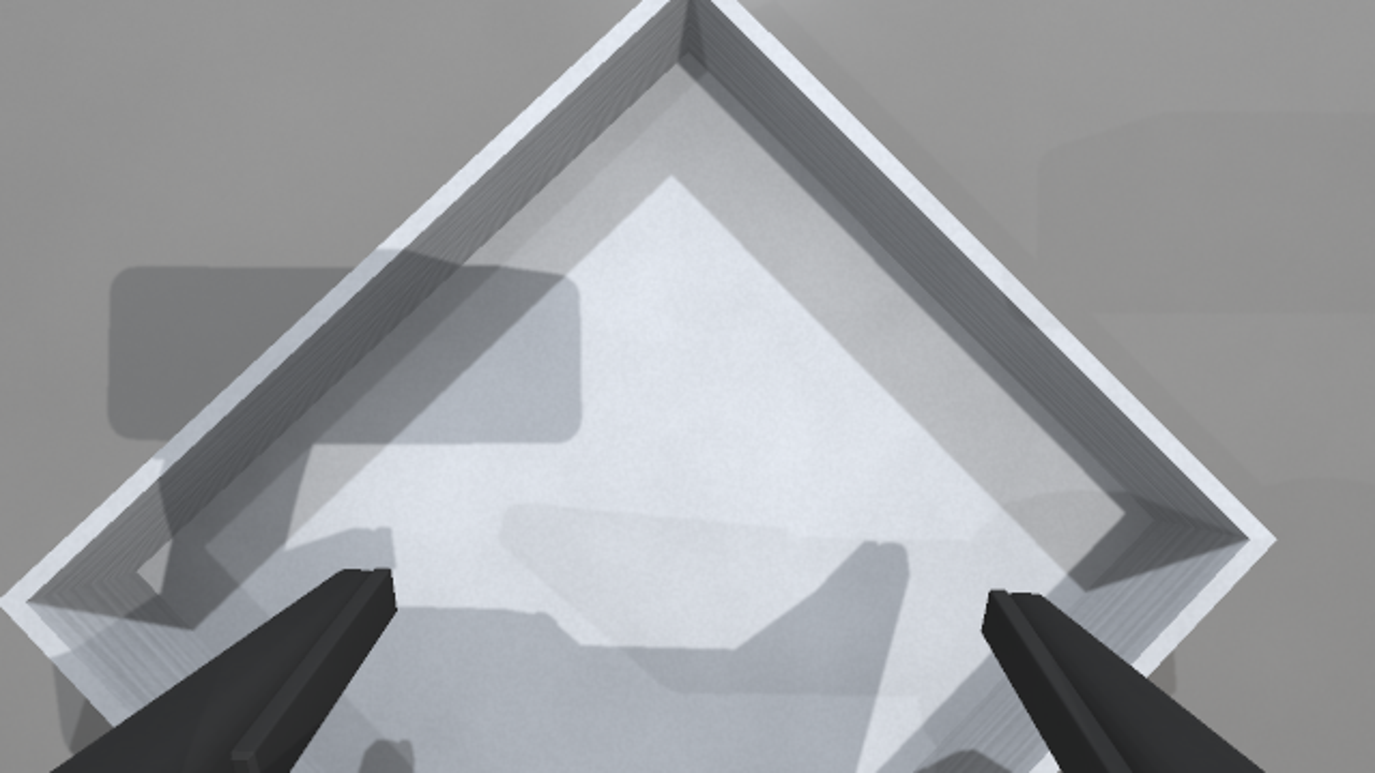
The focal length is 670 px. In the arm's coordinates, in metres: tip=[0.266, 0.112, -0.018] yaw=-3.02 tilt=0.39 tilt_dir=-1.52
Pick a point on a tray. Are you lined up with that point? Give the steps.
Tray: at (660, 458)
Where the gripper would land: (685, 560)
Gap right in the picture ≈ -0.005 m
Gap up in the picture ≈ 0.017 m
Picture right, in the arm's axes = (cos(yaw), sin(yaw)) = (cos(-3.02), sin(-3.02)) = (-0.993, -0.121)
Picture up, in the arm's axes = (-sin(yaw), cos(yaw)) = (0.121, -0.993)
Move = gap right * picture right + gap up * picture up = -0.005 * (-0.993, -0.121) + 0.017 * (0.121, -0.993) = (0.007, -0.016) m
New position = tip + move = (0.266, 0.112) + (0.007, -0.016) = (0.273, 0.096) m
Length of the move = sqrt(0.007^2 + (-0.016)^2) = 0.017 m
Lined up (within 0.02 m)? 0.017 < 0.02, so yes
